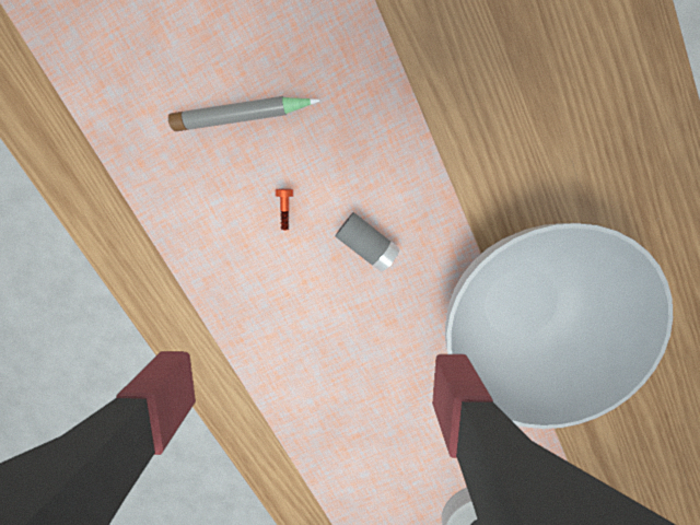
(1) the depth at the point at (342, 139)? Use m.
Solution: 0.301 m.
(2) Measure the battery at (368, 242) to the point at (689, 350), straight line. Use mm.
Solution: 325 mm.
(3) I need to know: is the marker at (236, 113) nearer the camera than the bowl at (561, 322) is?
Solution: Yes.
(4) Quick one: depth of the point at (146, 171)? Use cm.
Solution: 30.9 cm.
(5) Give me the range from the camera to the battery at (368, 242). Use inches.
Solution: 11.6 in.
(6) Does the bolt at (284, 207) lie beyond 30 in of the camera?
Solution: No.
